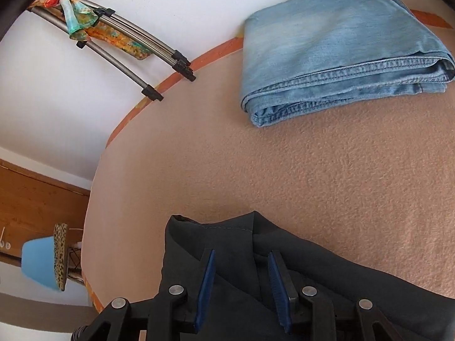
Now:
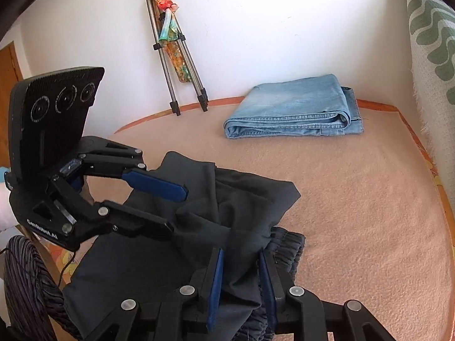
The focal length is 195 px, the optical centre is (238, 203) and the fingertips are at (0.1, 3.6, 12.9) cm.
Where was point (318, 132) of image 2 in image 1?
[417, 90]
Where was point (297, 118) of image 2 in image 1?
[379, 67]
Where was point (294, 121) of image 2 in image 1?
[375, 74]
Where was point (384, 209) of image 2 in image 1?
out of view
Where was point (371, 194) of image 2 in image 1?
out of view
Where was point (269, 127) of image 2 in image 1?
[335, 94]
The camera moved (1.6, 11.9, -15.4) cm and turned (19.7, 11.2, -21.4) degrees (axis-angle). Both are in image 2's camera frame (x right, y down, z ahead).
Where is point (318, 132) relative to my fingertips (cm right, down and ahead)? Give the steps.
In image 1: (417, 90)
Lens distortion: noticeable, but triangulation still works here
Corrected for the turn = (417, 90) rotated by (-19.7, -11.2, 21.4) degrees = (359, 225)
Parallax in y = 225 - 132 = 93 px
Pixels from centre = 225 - 203 = 22 px
Depth = (focal length * move down - pixels from centre * move ahead) / parallax = (195 * 11.9 - 22 * (-15.4)) / 93 = (2320.5 - (-338.8)) / 93 = 2659.3 / 93 = 28.6 cm
Right of the camera ~ 13.2 cm
Down from the camera ~ -11.5 cm
From the fingertips = (right, down, depth) - fingertips = (13.2, -11.5, 28.6) - (0.1, 3.6, 12.9) = (13.1, -15.1, 15.7) cm
Is that point where the fingertips would close? no
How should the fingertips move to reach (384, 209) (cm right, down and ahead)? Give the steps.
In image 1: out of view, so can't triangulate
Depth ~ 18.2 cm
Right of the camera ~ 17.3 cm
Down from the camera ~ 0.7 cm
From the fingertips = (right, down, depth) - fingertips = (17.3, 0.7, 18.2) - (0.1, 3.6, 12.9) = (17.2, -2.9, 5.3) cm
Is that point where the fingertips would close? no
